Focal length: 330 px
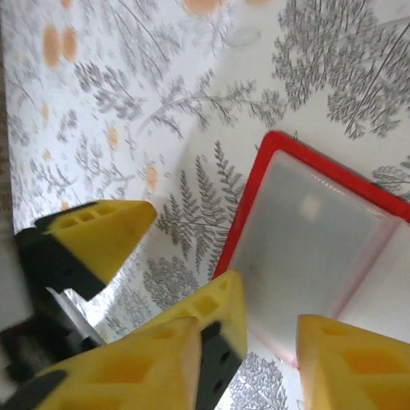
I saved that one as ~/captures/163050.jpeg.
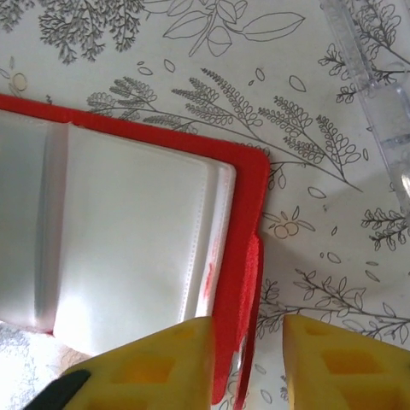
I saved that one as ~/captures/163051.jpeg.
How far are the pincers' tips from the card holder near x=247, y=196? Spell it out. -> two inches
